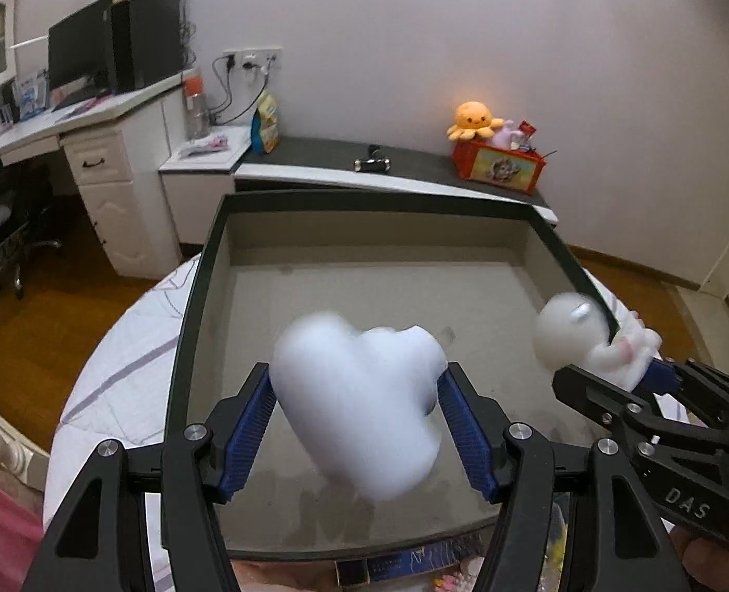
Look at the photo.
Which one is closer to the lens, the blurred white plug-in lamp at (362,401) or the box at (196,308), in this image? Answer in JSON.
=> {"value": "blurred white plug-in lamp"}
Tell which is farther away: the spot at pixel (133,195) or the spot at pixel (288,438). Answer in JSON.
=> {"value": "spot at pixel (133,195)"}
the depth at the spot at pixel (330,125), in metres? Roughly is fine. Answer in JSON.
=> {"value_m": 1.16}
